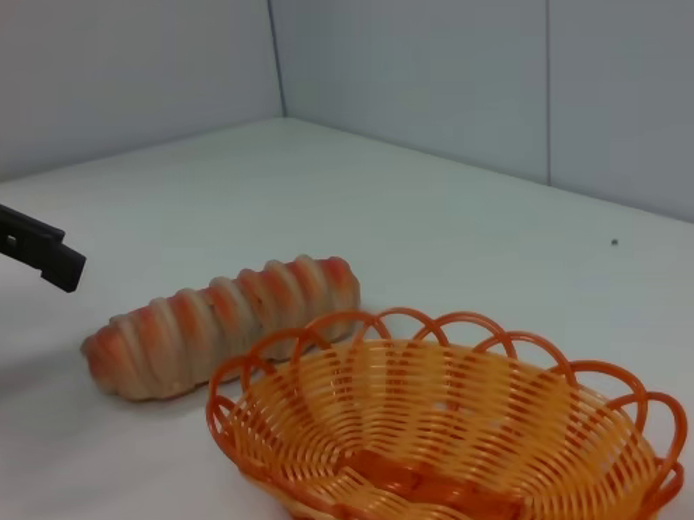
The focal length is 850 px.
larger camera distance the spot at pixel x=41, y=254 or the spot at pixel x=446, y=282:
spot at pixel x=446, y=282
distance camera to the spot at pixel x=529, y=267 (centimeters):
52.2
the spot at pixel x=565, y=306 depth (from camera) (centimeters):
46.6
